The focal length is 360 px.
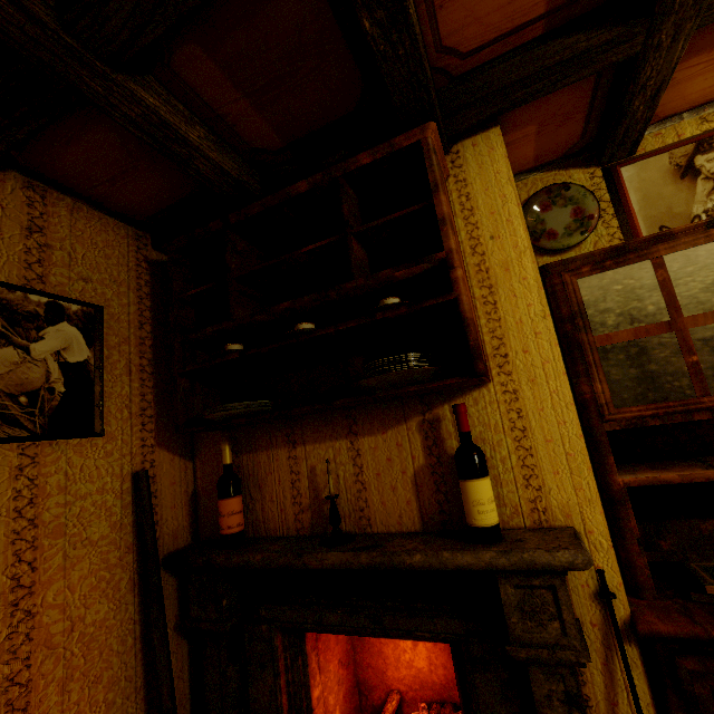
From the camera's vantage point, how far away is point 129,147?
1471 millimetres

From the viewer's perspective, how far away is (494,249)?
1460 millimetres

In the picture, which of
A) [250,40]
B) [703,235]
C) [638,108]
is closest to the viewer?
[250,40]

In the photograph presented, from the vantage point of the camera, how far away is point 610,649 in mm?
1148

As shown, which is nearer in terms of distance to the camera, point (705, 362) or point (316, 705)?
point (705, 362)

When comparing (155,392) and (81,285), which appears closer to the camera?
(81,285)

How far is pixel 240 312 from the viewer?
1.62 meters

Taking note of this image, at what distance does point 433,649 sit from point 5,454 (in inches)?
81.0

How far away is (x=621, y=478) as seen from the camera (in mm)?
1291

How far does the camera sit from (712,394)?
1.20 m

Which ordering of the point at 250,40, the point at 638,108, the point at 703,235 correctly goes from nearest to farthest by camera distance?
1. the point at 250,40
2. the point at 703,235
3. the point at 638,108

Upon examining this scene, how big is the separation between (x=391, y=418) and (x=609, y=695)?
3.66 ft

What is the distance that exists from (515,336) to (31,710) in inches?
82.5

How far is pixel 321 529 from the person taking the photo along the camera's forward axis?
1597 millimetres

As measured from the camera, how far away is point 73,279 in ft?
5.16

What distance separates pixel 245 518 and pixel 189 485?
1.24 ft

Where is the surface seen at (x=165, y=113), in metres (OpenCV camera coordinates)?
(-0.66, -0.84, 1.24)

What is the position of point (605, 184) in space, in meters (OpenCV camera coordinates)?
(1.28, -0.89, 1.83)

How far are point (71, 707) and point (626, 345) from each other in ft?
7.81

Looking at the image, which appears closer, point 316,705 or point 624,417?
point 624,417

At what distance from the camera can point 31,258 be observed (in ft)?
4.74

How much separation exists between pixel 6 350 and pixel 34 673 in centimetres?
110

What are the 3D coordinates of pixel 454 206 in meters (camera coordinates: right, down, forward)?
(0.42, -0.65, 1.55)
